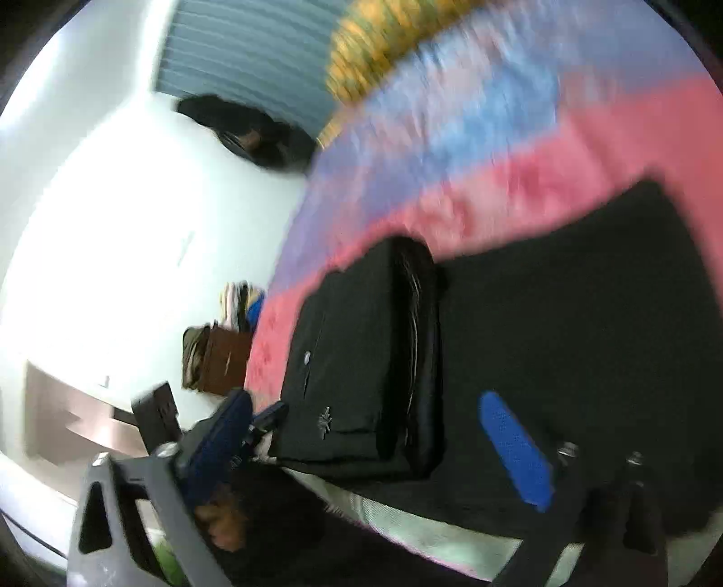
Which has the larger distance to the camera, the spot at (601, 272) or the spot at (194, 376)? the spot at (194, 376)
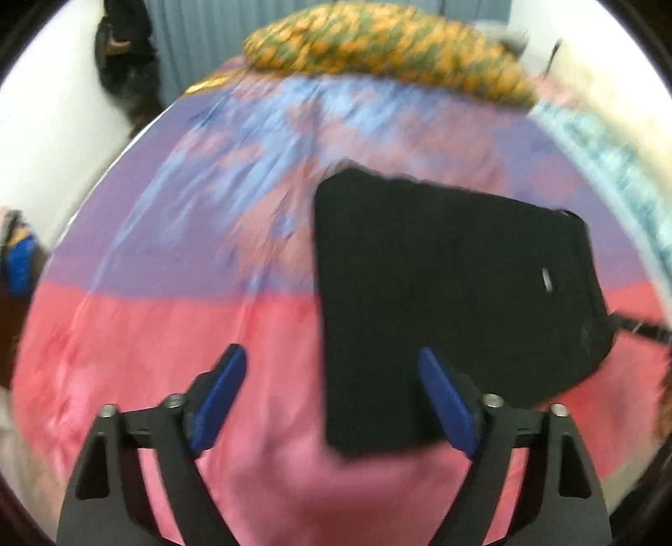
Which has the larger distance to the camera, the spot at (540, 187) or the spot at (348, 58)? the spot at (348, 58)
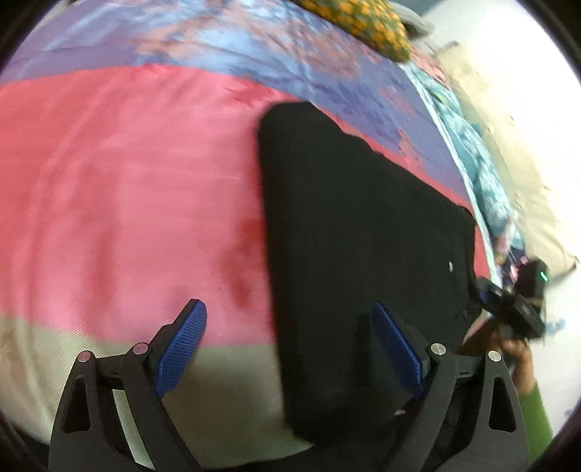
Which has the larger distance to the camera, the spot at (383, 98) or the spot at (174, 174)? the spot at (383, 98)
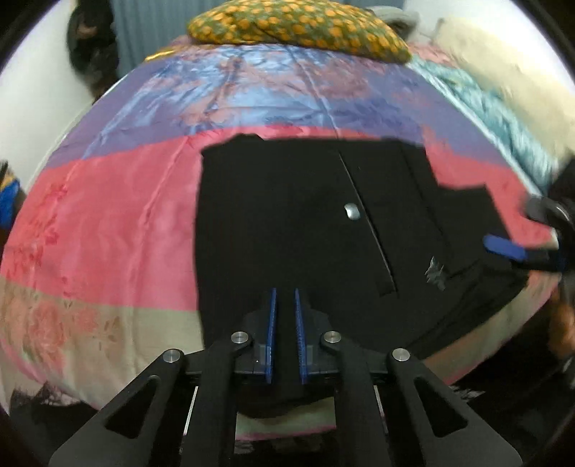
Which has the larger distance to the camera, the spot at (423, 190) or the spot at (148, 338)? the spot at (423, 190)
